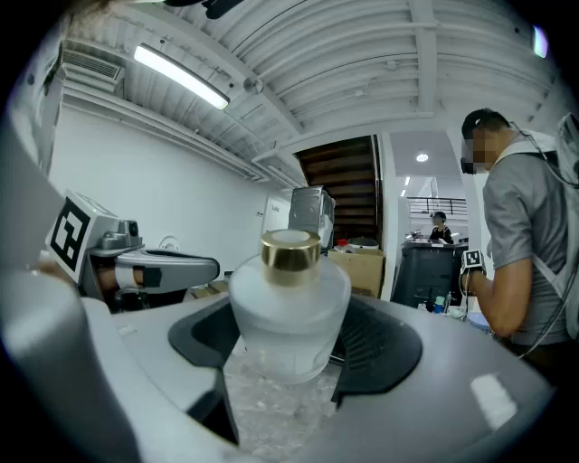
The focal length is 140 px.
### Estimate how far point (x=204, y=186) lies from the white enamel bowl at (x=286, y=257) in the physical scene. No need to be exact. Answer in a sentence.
I can't see the white enamel bowl here.

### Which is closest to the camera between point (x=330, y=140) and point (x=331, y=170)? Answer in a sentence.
Point (x=330, y=140) is closer to the camera.

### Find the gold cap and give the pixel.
(x=289, y=250)

